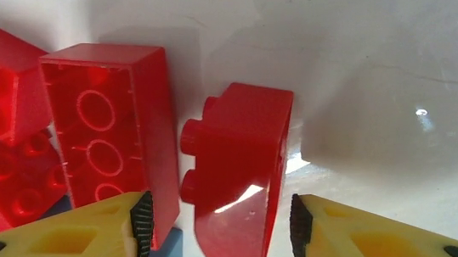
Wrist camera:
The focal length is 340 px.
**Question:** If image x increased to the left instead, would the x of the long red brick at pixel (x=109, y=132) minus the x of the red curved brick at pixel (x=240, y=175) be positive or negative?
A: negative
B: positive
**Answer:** B

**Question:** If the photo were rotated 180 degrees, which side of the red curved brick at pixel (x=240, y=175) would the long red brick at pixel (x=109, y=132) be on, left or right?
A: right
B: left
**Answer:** A

